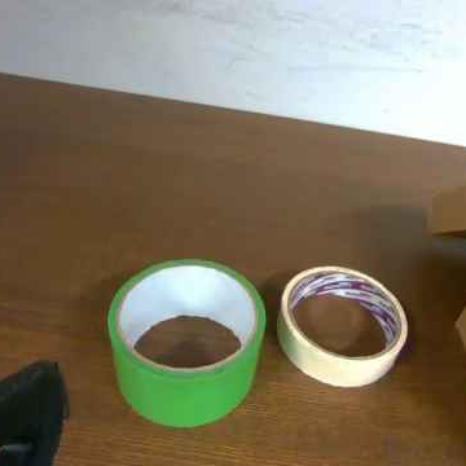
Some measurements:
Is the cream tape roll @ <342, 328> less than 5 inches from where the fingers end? nope
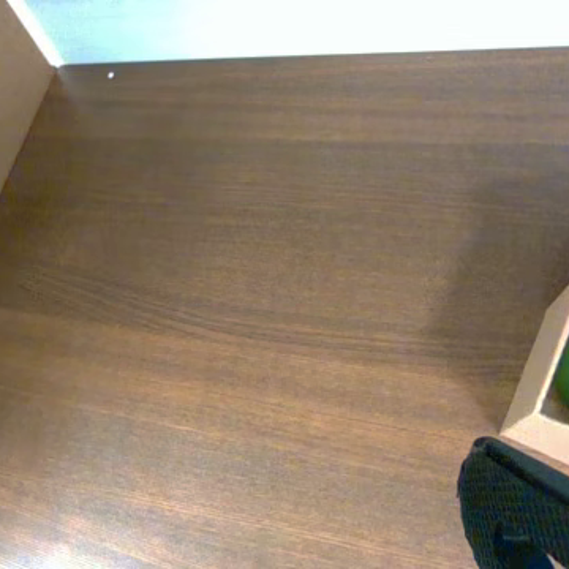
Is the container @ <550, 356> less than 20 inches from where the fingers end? yep
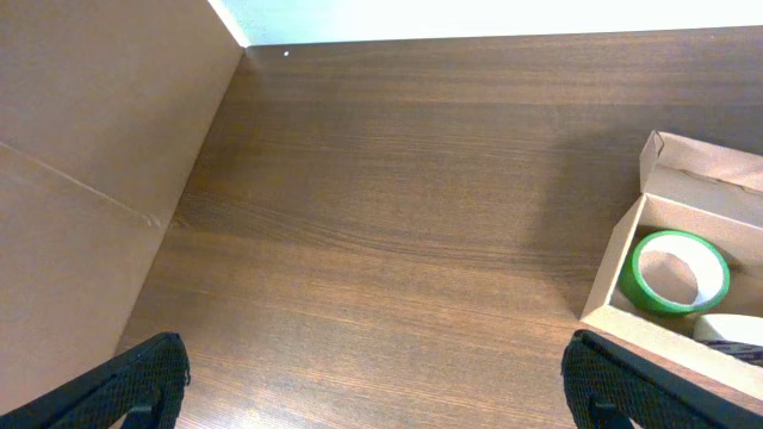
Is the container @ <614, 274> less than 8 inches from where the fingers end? nope
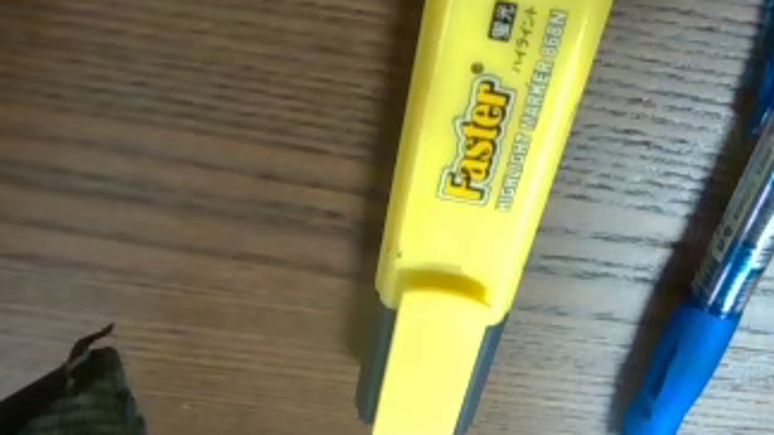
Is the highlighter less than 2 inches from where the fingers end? yep
